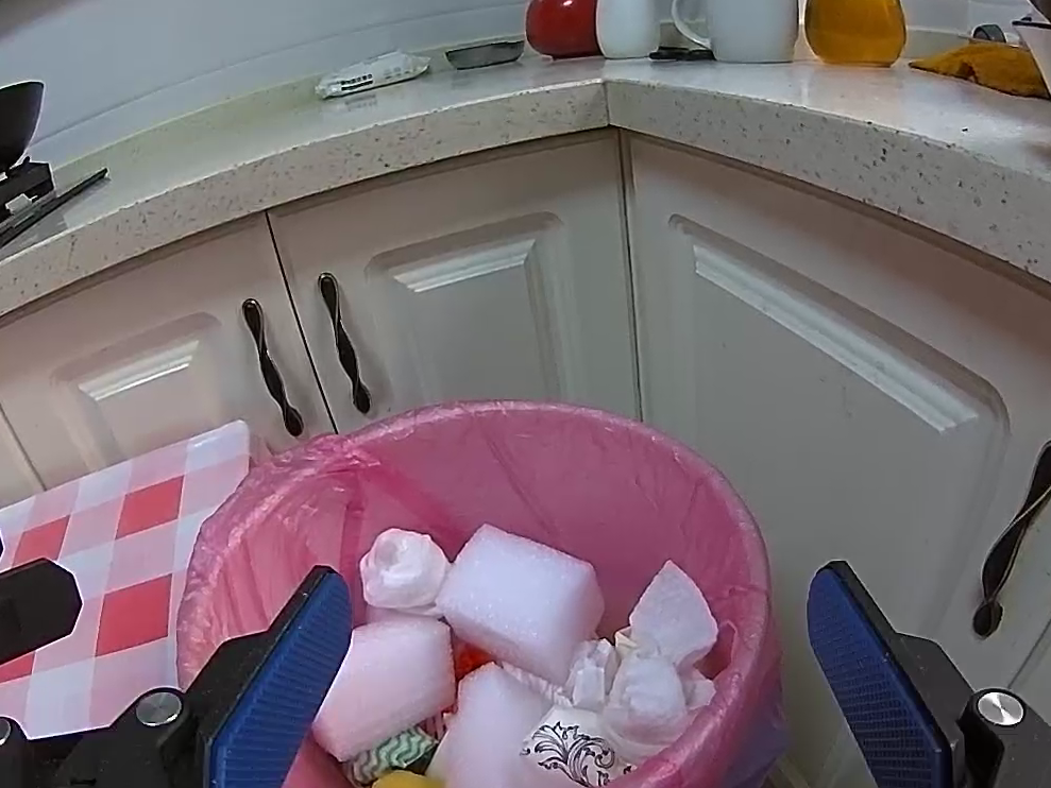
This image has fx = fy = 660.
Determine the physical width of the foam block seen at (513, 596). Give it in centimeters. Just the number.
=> 7.8
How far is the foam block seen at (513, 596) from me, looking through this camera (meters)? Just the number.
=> 0.308
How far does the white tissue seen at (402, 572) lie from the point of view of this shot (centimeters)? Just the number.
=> 31.4
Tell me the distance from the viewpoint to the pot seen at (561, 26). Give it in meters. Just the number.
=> 0.731
